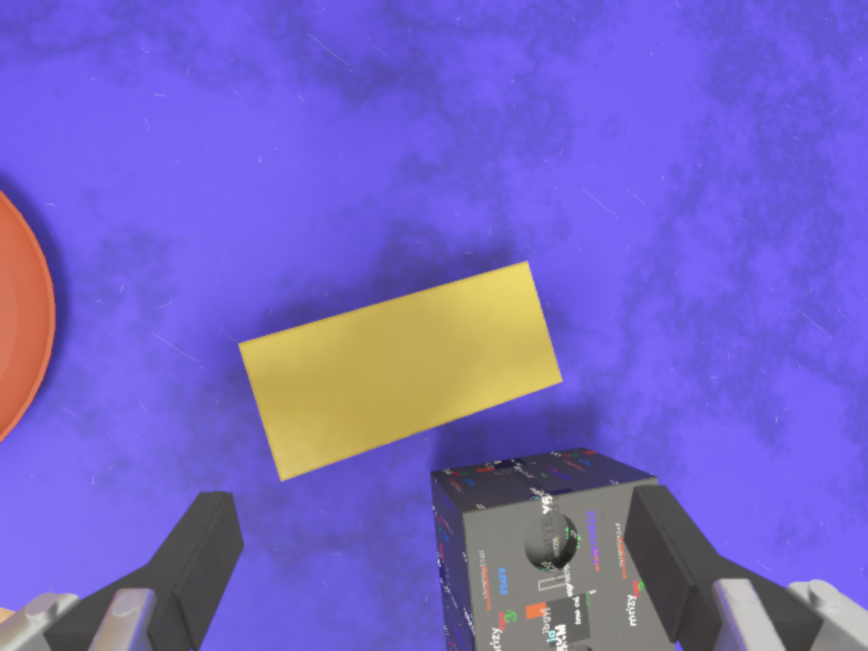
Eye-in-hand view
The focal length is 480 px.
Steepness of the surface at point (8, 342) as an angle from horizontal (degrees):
1
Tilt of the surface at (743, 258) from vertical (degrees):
90
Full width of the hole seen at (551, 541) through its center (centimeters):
2.2
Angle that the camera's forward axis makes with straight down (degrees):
13
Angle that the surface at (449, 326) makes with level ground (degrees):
0
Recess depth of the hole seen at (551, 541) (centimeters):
0.7
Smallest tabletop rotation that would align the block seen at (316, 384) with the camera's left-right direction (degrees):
17
